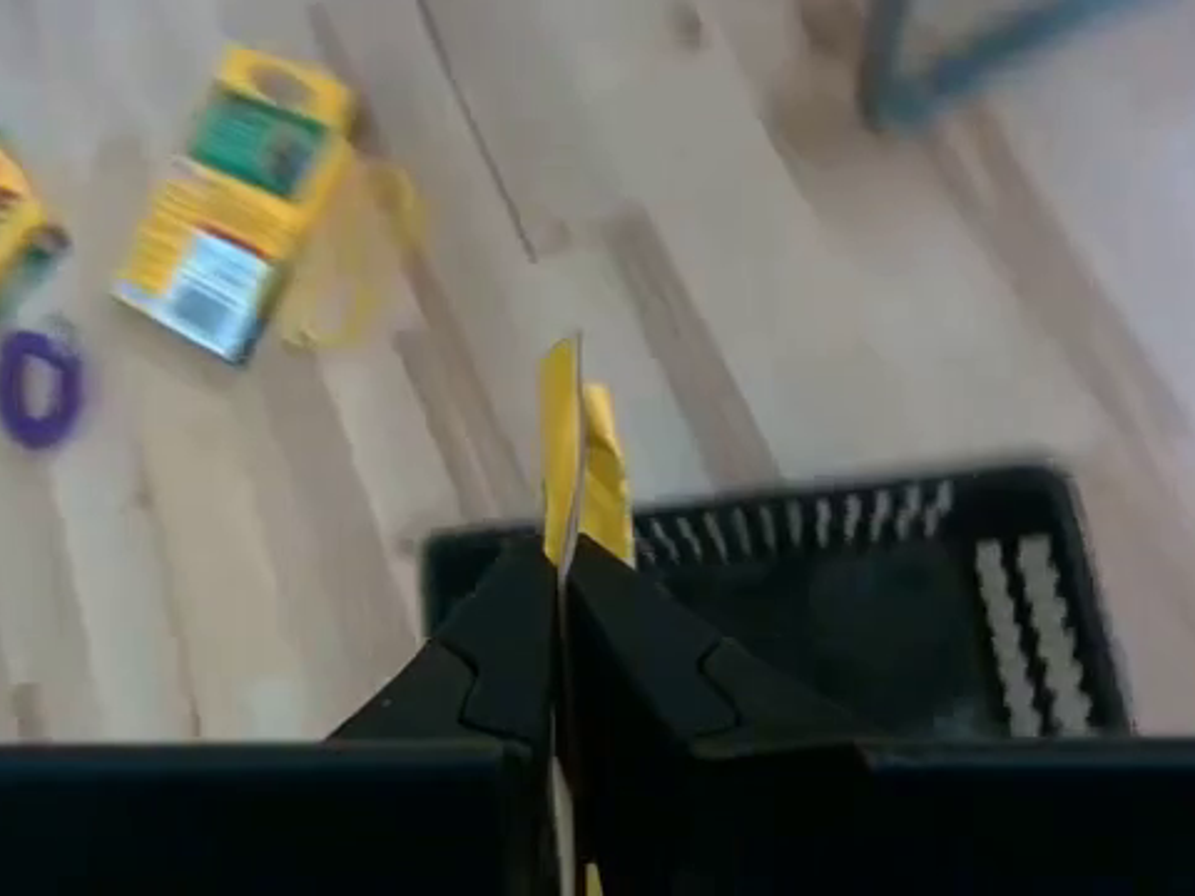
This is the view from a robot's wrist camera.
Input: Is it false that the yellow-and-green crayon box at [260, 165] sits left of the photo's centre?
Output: No.
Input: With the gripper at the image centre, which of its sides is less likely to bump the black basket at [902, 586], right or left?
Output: Left.
